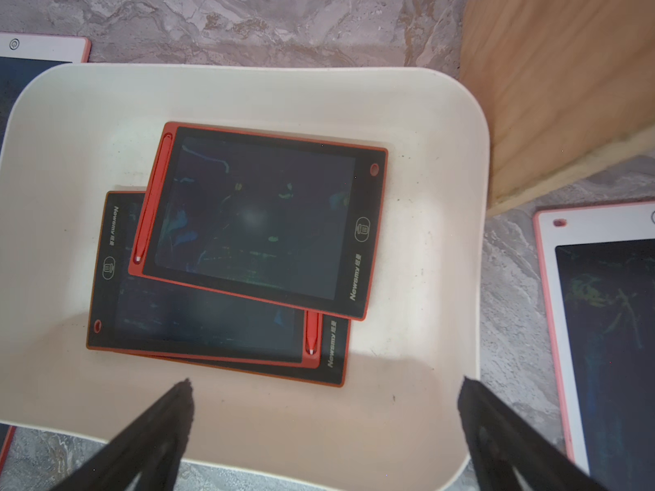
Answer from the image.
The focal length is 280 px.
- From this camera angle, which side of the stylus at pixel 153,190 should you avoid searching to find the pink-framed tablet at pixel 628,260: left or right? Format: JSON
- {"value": "left"}
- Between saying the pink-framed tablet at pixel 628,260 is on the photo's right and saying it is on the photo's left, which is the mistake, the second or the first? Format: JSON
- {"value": "the second"}
